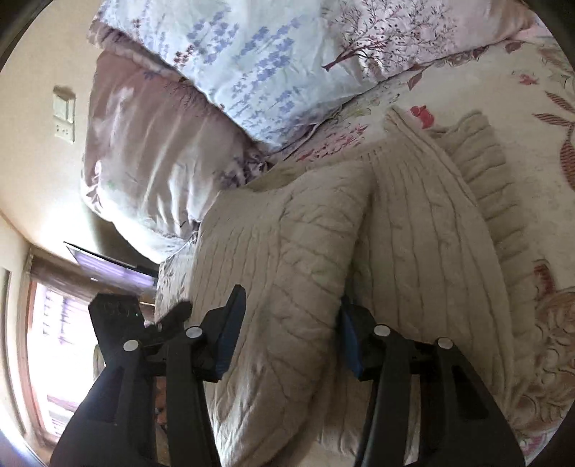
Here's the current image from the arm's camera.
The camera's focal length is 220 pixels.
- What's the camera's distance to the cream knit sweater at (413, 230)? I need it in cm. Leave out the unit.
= 10.7
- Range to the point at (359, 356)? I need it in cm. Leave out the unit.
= 6.7
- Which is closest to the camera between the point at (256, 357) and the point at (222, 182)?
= point at (256, 357)
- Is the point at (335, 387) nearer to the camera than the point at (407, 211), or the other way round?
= point at (335, 387)
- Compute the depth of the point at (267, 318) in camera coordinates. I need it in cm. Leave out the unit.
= 10.5
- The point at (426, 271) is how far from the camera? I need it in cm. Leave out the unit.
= 9.4
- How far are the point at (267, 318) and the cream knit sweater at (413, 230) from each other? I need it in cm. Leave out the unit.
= 9.1
